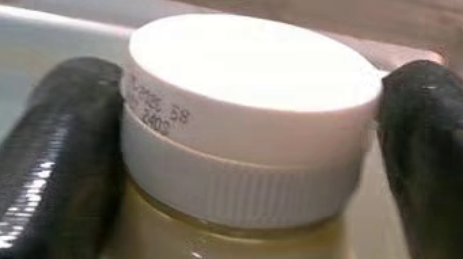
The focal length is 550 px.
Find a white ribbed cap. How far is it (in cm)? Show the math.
Location: (249, 115)
Edge pixels: (125, 98), (365, 146)
Size in the image = sqrt((365 - 125)**2 + (146 - 98)**2) = 245 px
True size ~ 3.3 cm
Depth = focal length * true size / size in the image = 550 * 3.3 / 245 = 7.4 cm
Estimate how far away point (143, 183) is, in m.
0.075
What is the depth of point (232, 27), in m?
0.108
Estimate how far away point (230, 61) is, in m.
0.081
